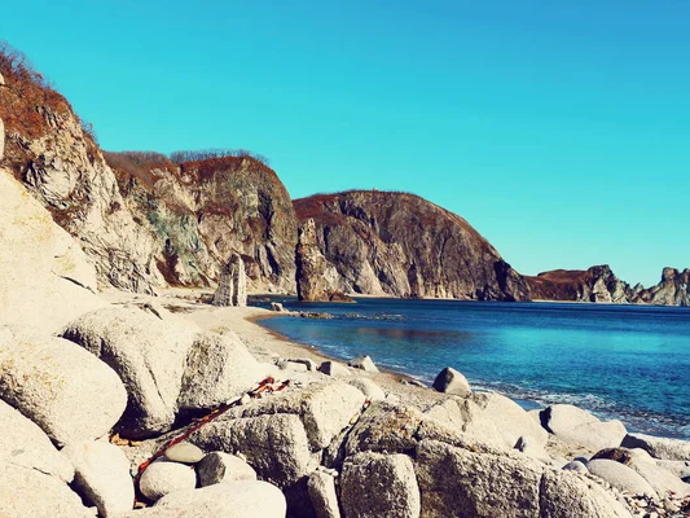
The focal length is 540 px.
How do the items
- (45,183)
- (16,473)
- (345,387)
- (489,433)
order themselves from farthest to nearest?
(45,183) → (489,433) → (345,387) → (16,473)

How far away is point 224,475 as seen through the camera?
21.3 feet

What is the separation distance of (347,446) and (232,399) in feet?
7.01

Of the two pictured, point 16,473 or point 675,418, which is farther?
point 675,418

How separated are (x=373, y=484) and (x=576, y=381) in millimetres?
27540

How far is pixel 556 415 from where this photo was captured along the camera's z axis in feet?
57.5

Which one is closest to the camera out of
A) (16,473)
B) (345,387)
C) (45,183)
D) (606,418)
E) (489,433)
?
(16,473)

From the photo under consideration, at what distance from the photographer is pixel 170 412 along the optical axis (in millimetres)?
7858

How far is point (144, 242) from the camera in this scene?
77815 millimetres

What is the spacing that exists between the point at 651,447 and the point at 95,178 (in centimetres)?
6996

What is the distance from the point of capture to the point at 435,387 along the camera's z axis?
22483 millimetres

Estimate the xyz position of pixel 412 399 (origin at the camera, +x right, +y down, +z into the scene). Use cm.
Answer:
(238, 497, 1895)

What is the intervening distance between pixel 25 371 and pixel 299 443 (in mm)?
3289

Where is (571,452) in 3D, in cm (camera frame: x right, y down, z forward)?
(645, 551, 1523)

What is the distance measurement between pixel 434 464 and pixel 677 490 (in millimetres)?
6976

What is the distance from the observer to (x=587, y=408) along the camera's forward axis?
23067 millimetres

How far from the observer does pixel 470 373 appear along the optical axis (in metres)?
30.8

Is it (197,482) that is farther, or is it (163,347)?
(163,347)

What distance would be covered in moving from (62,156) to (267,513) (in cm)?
6819

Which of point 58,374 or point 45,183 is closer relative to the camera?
point 58,374

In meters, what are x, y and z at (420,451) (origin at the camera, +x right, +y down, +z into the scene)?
(0.89, 2.27, 6.33)

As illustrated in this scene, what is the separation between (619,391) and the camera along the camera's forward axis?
27566mm

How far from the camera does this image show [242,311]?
67.2 meters
